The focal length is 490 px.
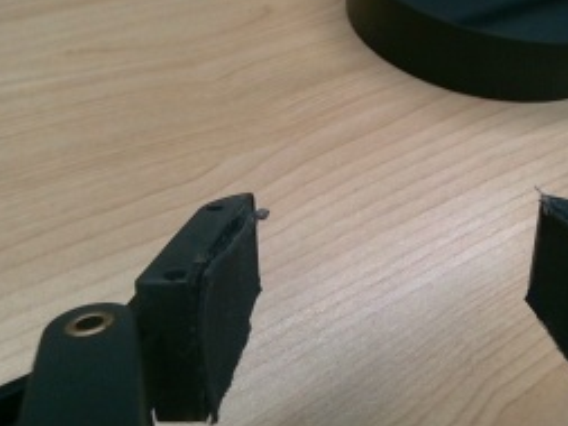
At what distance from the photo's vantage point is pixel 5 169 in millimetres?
186

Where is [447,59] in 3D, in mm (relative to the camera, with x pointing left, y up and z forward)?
(-70, 66, 200)

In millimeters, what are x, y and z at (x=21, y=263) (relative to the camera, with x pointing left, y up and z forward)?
(79, -15, 161)

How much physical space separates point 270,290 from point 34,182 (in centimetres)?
9.4

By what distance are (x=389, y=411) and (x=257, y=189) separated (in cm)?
8.7

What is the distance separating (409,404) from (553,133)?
13.2 centimetres

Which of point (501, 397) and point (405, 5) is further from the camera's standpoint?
point (405, 5)

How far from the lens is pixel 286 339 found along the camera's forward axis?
14.1 cm

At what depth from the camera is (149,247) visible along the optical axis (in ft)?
0.535

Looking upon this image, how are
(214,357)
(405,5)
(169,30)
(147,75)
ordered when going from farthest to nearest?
(169,30), (147,75), (405,5), (214,357)

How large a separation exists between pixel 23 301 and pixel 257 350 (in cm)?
7.0

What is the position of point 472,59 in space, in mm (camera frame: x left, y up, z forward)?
(-79, 65, 195)

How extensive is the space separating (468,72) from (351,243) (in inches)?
3.86

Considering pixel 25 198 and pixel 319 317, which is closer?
pixel 319 317

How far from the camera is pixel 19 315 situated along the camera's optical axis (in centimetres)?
15.0

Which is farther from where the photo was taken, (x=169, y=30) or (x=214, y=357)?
(x=169, y=30)

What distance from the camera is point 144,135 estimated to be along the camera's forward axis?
0.643 feet

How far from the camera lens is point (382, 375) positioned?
133mm

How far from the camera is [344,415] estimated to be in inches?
5.00

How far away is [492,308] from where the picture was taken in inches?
5.64

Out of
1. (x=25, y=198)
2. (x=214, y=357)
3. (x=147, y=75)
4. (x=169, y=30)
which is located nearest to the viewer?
(x=214, y=357)

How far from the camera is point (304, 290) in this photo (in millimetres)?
151

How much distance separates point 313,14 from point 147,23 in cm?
8.2
